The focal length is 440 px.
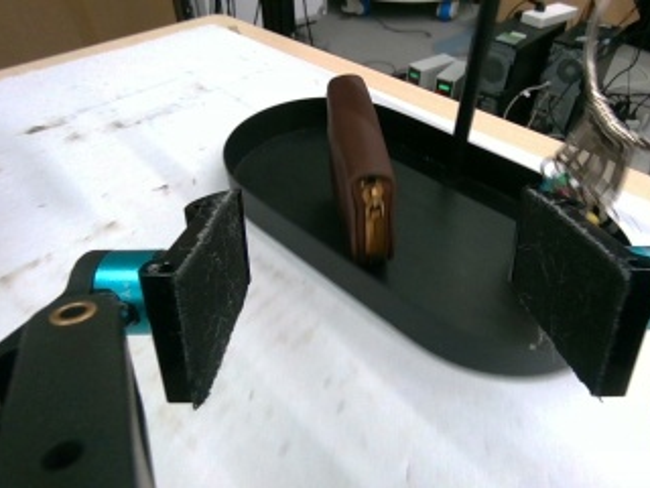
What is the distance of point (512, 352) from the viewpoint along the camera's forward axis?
0.666 feet

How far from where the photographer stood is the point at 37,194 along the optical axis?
13.47 inches

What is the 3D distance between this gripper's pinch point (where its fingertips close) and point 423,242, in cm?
18.9

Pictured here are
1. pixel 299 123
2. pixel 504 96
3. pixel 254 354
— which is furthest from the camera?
pixel 504 96

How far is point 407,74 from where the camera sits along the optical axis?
1.765 meters

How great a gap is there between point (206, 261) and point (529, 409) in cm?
18.9

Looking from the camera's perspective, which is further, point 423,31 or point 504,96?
point 423,31

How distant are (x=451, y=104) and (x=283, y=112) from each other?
7.33 inches

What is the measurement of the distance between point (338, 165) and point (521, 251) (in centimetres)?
14.8

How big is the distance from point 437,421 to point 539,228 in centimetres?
13.9

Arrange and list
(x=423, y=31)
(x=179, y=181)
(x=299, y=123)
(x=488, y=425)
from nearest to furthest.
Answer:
(x=488, y=425), (x=179, y=181), (x=299, y=123), (x=423, y=31)

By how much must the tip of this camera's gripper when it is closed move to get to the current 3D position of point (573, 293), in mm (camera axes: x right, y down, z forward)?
(36, 4, -26)

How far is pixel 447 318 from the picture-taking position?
0.811 feet

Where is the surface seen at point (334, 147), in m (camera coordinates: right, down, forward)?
(0.006, -0.054, 0.248)

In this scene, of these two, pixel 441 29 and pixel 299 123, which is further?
pixel 441 29

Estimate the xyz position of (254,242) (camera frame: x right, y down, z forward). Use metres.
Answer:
(-0.046, -0.001, 0.298)

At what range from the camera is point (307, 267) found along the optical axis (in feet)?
0.919

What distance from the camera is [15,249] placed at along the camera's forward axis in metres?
0.299

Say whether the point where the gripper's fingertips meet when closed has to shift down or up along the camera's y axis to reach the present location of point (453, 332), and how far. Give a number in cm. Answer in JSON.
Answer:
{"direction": "down", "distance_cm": 3.6}

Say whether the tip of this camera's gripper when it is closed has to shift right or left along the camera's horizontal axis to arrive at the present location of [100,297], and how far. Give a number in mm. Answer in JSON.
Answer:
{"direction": "left", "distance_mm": 50}

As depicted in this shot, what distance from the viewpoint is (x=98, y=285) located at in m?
0.083

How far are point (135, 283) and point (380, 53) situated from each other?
2.314 metres

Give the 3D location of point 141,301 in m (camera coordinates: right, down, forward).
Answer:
(-0.033, 0.010, 0.081)

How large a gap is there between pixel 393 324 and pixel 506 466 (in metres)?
0.086

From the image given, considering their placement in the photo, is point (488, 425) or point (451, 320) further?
point (451, 320)

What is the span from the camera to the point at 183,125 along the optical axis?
0.414m

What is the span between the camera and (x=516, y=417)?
0.676ft
